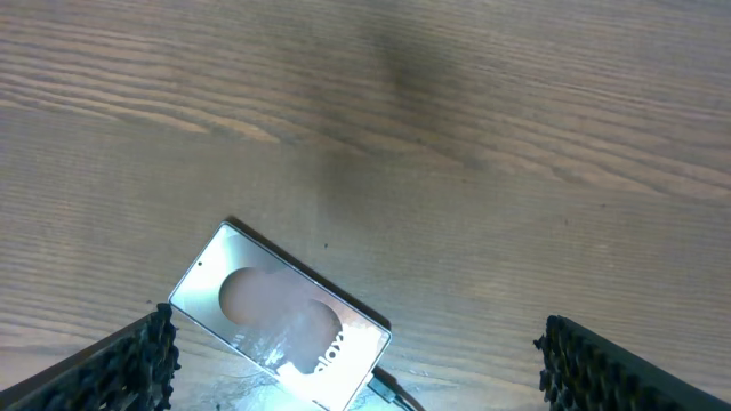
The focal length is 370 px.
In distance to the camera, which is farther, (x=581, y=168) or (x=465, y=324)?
(x=581, y=168)

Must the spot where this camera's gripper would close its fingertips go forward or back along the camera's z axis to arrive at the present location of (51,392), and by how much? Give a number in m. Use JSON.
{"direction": "back", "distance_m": 0.035}

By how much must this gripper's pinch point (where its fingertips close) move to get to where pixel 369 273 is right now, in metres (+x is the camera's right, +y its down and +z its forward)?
(0.001, 0.022, 0.210)

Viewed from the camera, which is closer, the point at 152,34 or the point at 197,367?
the point at 197,367

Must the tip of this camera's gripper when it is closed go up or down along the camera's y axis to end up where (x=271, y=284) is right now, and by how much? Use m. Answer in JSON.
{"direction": "down", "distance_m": 0.028}

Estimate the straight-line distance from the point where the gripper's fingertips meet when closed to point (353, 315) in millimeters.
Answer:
203

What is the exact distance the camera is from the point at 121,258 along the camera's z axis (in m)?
0.295

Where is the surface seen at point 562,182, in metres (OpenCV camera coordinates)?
(0.171, -0.021, 0.327)

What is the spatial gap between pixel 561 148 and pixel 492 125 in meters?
0.066

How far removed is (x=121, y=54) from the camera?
319 mm

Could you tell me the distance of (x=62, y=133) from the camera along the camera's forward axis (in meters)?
0.306

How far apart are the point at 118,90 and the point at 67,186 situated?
90mm

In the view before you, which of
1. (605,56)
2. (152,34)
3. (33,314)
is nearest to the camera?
(33,314)

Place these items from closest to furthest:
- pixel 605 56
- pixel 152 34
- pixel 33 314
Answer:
pixel 33 314, pixel 152 34, pixel 605 56

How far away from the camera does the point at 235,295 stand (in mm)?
289

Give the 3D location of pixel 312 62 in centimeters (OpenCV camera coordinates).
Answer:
(-5.0, -12.8, 32.9)

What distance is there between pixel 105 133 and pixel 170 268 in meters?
0.128

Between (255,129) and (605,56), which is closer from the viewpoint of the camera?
(255,129)

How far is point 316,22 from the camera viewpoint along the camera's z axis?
33.5cm

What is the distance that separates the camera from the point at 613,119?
0.339m

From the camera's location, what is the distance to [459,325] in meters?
0.304

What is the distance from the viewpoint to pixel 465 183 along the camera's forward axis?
12.66 inches

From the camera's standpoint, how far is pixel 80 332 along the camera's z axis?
0.936 ft

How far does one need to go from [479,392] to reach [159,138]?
13.25 inches

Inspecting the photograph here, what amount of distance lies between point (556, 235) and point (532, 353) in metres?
0.101

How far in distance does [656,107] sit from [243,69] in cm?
38.0

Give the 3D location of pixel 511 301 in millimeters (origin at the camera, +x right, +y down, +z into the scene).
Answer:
(119, 80, 309)
